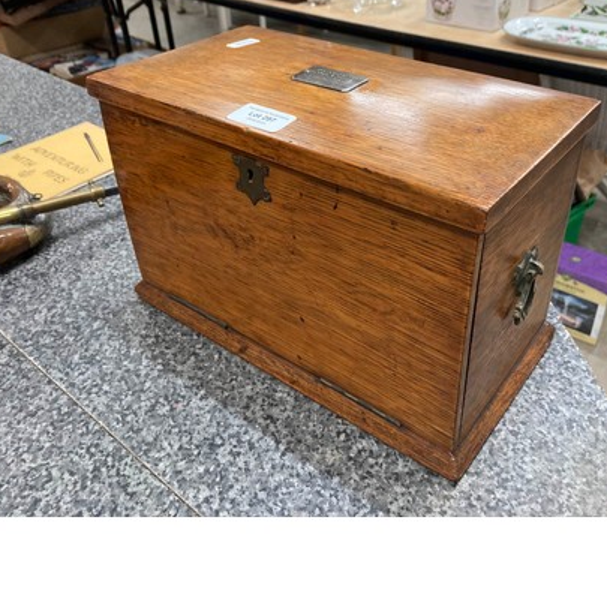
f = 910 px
The real-world width of the oak storage box at 352,221 is close to 315 mm.
The real-world length of the oak storage box at 352,221 comes to approximately 474 mm.
Of the cardboard box at 38,32 and the oak storage box at 352,221, the shallower in depth is the oak storage box.
At its longest, the metal name plate at 330,78 measures roughly 69 mm.
Taking its longest dimension, the box lid at 361,126 measures about 427 mm.
